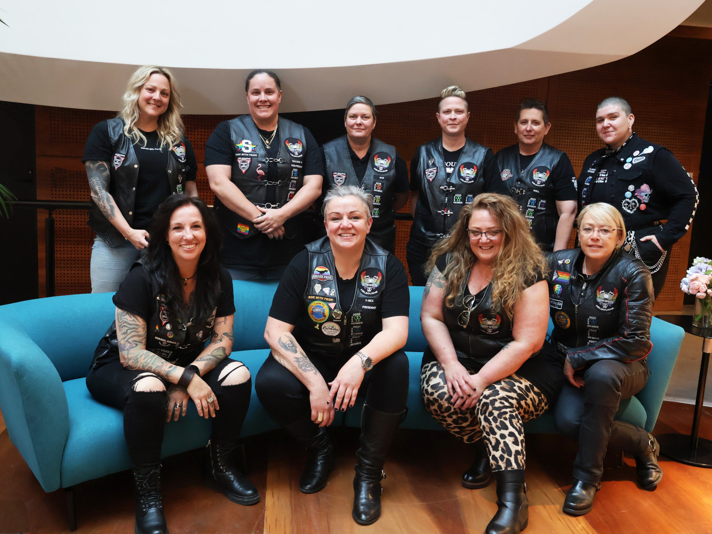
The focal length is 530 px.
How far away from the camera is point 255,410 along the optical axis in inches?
86.7

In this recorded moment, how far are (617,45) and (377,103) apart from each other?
5.40 feet

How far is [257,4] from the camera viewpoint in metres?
3.54

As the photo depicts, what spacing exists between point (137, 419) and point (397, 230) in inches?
134

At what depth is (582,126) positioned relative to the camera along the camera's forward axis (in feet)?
16.2

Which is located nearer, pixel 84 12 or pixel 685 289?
pixel 685 289

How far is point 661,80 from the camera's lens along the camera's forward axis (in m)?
4.99

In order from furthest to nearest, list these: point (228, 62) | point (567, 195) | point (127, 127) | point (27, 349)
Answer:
point (228, 62) > point (567, 195) > point (127, 127) > point (27, 349)

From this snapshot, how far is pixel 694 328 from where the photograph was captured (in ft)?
8.34

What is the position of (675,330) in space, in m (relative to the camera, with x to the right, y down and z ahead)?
(1.38, 0.27, 2.31)

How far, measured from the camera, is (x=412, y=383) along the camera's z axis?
2.30 metres

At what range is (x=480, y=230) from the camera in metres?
2.13

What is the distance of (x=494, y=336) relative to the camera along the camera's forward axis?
7.17ft

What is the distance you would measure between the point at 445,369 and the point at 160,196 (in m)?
1.60

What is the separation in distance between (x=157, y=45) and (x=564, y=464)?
3443 millimetres

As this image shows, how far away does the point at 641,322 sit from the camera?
2.13 metres

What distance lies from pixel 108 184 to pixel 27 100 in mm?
1839

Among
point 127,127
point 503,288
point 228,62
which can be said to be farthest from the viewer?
point 228,62

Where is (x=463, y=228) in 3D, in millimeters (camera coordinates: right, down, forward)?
(454, -161, 2246)

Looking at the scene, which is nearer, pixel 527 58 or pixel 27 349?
pixel 27 349

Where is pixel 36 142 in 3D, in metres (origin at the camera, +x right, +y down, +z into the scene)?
(-2.62, -1.02, 4.30)

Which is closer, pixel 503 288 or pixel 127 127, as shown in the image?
pixel 503 288

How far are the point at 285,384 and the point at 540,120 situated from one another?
2.01 m
